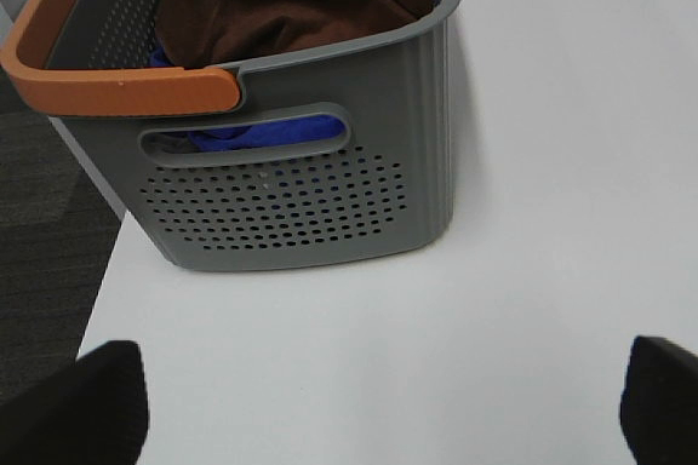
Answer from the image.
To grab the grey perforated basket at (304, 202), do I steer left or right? Left
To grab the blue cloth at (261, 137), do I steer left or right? Left
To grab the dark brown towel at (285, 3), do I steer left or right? Left
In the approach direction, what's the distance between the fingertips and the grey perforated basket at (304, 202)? 27.4 centimeters
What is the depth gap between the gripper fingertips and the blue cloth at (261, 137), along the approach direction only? 24.8 centimeters
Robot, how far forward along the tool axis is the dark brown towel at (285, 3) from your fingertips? 41.9 centimeters
